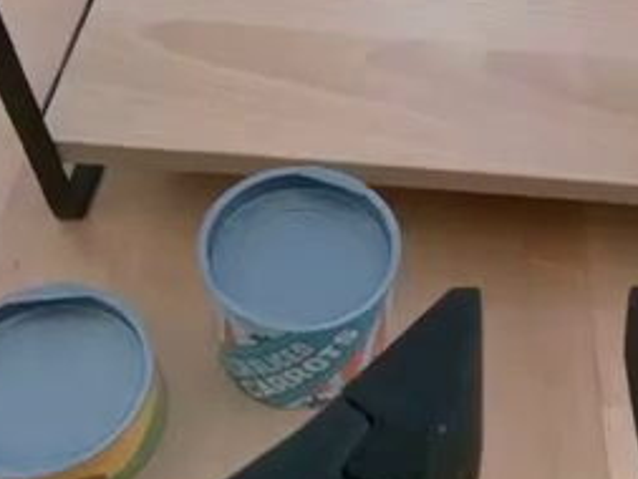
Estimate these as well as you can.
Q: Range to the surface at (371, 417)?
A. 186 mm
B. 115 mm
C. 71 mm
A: C.
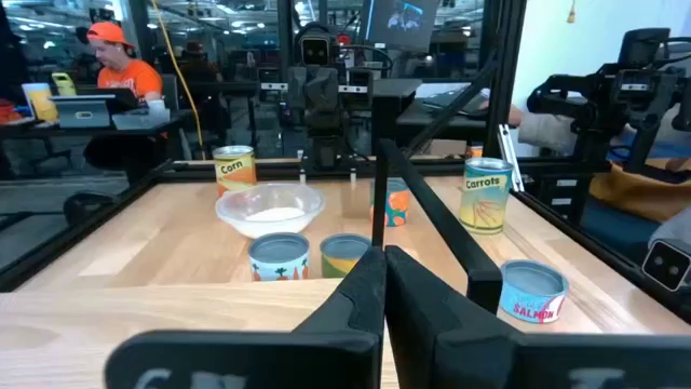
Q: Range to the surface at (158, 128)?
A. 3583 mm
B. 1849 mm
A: B.
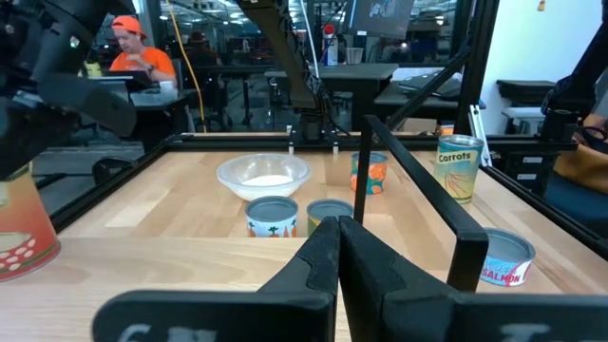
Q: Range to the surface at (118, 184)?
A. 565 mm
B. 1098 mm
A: A.
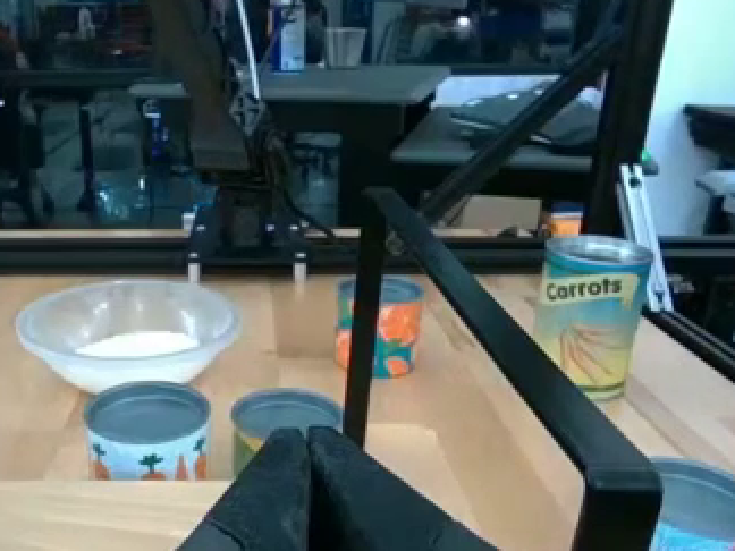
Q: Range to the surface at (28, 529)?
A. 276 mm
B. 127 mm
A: A.
